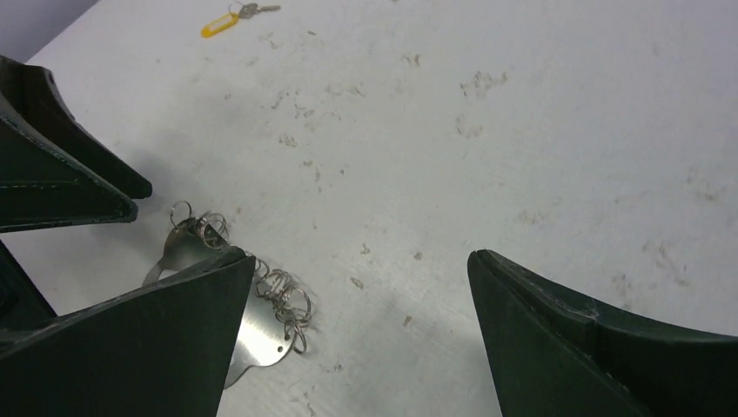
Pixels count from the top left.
Which is the far one, point 342,22 or point 491,25?
Point 342,22.

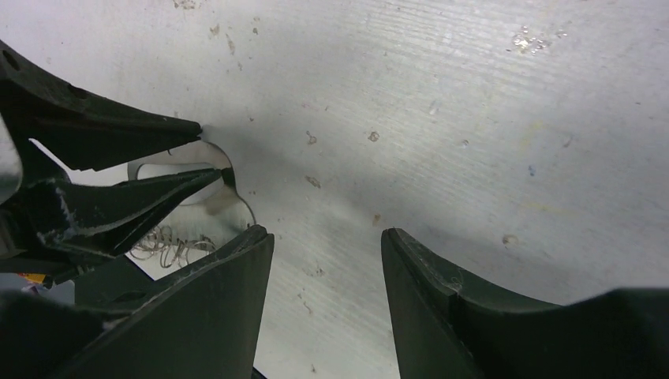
Which is the far one, point 44,225 or point 449,165?
Point 449,165.

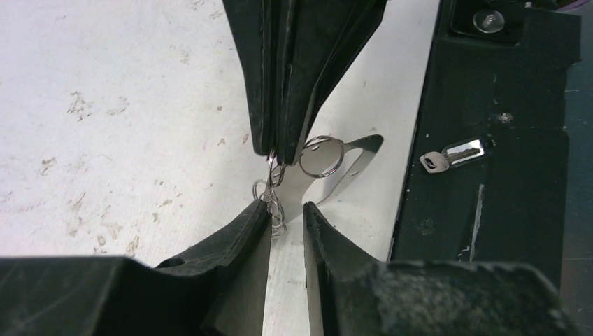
Which is the far one, point 499,50 or point 329,29?
Point 499,50.

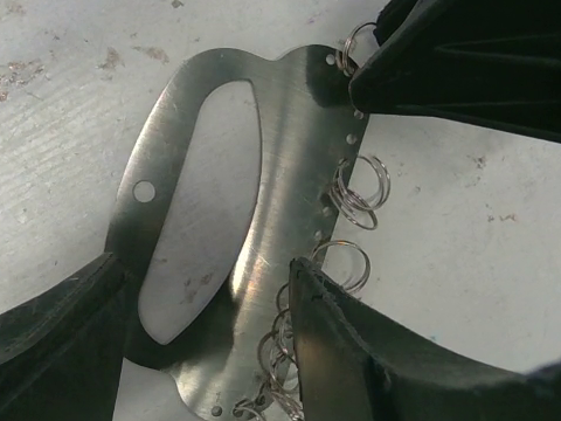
Which is the far one, point 559,45 or point 289,20?
Point 289,20.

